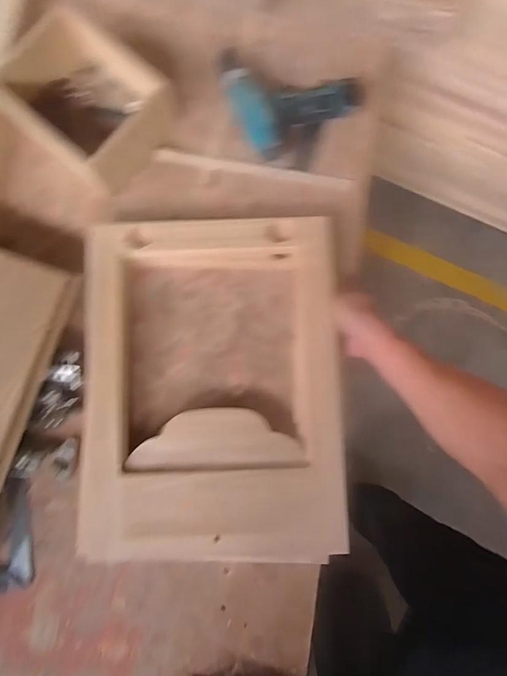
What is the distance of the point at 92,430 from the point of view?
567 millimetres

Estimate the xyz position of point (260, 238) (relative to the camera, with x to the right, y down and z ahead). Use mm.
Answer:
(11, -151, 596)

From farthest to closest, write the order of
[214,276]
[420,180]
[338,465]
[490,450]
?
[420,180], [214,276], [338,465], [490,450]

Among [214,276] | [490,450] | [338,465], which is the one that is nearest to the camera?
[490,450]

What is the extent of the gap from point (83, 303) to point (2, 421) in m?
0.197

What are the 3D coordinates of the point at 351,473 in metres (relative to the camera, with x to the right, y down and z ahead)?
(0.259, 0.357, 1.034)

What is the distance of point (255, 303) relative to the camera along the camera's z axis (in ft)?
1.997

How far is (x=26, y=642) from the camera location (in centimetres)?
56.1

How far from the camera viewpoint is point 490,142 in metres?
1.015

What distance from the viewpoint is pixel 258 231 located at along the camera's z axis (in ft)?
1.948

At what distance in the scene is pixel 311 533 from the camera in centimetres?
54.8

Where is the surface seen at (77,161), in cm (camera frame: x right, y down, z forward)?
(-25.3, -25.4, 56.1)

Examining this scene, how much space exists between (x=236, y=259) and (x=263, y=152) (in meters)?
0.174

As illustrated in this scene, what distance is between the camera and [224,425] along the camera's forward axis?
1.875 feet

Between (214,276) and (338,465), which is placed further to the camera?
(214,276)

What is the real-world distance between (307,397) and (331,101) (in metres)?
0.455

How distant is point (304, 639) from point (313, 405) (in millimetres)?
332

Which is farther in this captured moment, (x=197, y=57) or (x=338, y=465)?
(x=197, y=57)

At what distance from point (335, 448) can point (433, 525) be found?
1.575 ft

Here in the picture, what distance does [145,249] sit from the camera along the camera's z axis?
58.8cm

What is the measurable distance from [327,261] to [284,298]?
0.271 feet

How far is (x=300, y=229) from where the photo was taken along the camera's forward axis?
0.582 meters

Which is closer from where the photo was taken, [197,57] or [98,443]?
[98,443]
